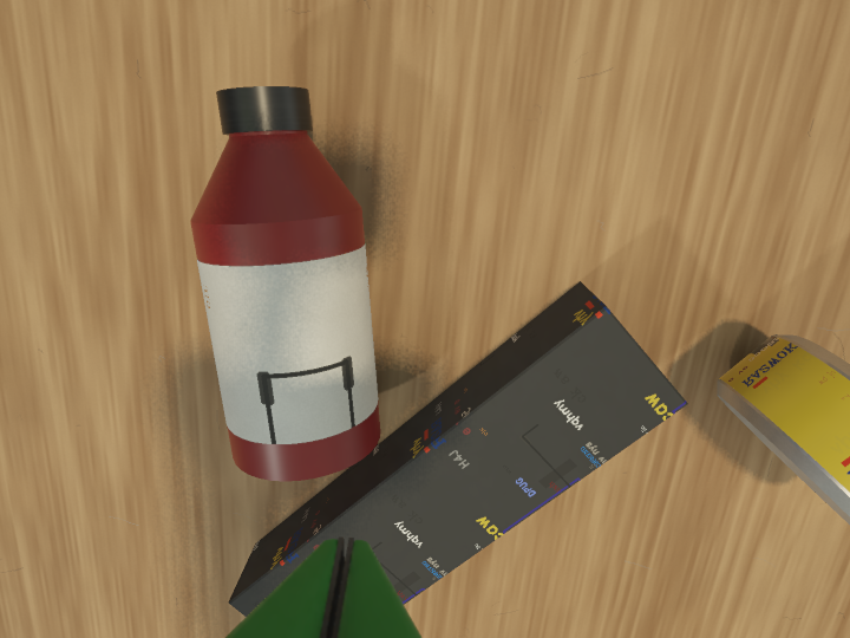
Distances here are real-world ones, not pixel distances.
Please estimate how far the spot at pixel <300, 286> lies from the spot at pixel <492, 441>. approximately 3.7in
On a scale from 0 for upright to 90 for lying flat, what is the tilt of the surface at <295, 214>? approximately 49°
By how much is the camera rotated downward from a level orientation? approximately 72°
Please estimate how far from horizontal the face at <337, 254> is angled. approximately 52°
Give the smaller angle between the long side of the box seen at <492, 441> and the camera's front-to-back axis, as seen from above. approximately 43°
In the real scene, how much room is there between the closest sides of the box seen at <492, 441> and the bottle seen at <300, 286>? approximately 0.5in
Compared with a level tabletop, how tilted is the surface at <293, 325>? approximately 16°
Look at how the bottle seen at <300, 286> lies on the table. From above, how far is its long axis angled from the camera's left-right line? approximately 87°
